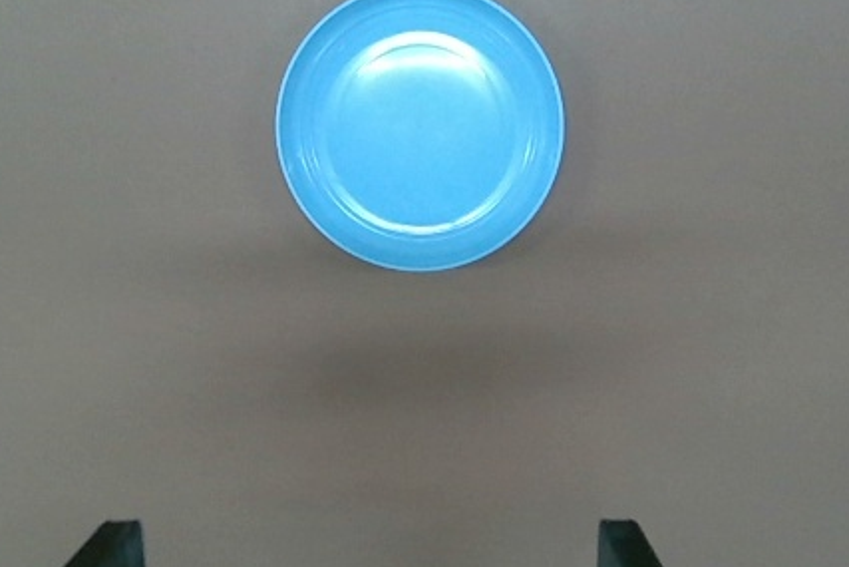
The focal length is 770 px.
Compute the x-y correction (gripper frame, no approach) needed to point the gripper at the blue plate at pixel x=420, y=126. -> right by 9mm and up by 112mm
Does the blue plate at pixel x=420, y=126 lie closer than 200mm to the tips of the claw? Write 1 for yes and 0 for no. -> 0
